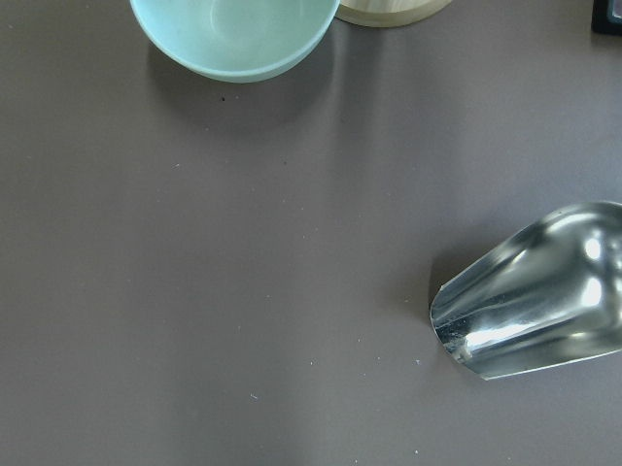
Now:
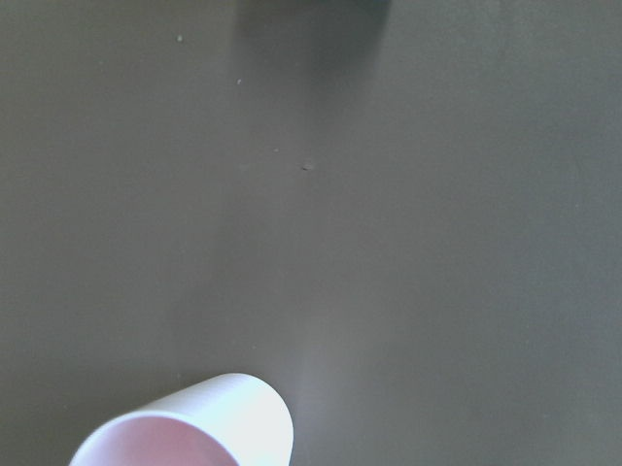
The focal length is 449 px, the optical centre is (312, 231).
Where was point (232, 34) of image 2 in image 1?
out of view
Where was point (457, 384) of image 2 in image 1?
[17, 408]
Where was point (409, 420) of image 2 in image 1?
out of view
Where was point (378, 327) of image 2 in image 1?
out of view
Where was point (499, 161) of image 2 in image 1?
[34, 259]
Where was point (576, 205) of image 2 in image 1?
[81, 284]
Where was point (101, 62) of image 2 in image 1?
out of view
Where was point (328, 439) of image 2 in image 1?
out of view
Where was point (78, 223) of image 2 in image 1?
out of view
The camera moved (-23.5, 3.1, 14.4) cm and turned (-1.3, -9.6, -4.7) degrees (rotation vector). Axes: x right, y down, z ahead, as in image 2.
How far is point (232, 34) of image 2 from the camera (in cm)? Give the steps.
Same point in image 1: out of view, so can't triangulate
Estimated depth ~ 23.9 cm
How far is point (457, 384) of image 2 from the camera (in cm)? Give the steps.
Same point in image 1: (17, 408)
Lens distortion: small
Without the rotation = (17, 408) rotated by (1.3, 9.6, 4.7) degrees = (105, 362)
Disparity in x = 105 - 457 = -352 px
Pixels from centre = 105 - 312 = -207 px
Depth = (focal length * move right - pixels from centre * move ahead) / disparity = (449 * (-23.5) - (-207) * 14.4) / (-352) = (-10551.5 - (-2980.8)) / (-352) = -7570.7 / (-352) = 21.5 cm
